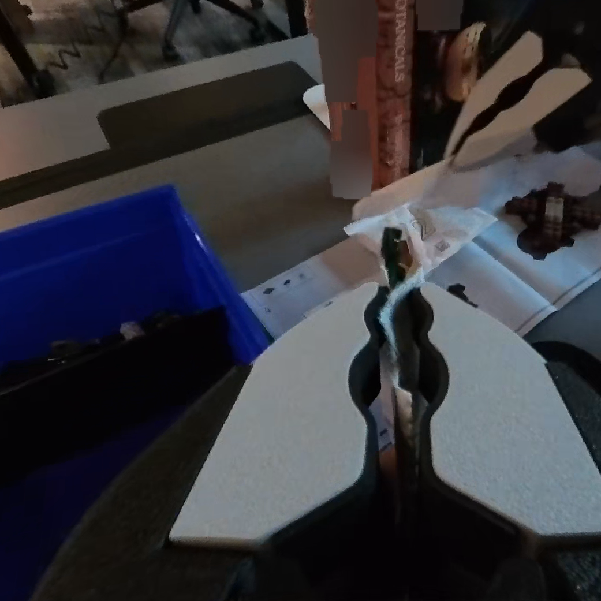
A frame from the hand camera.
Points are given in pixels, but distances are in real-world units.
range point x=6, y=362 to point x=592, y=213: 48.5 centimeters
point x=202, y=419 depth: 8.8 centimeters
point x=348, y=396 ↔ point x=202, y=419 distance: 2.6 centimeters
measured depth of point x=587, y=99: 23.8 centimeters
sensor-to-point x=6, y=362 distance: 36.9 centimeters
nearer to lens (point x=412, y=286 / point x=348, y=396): point x=348, y=396
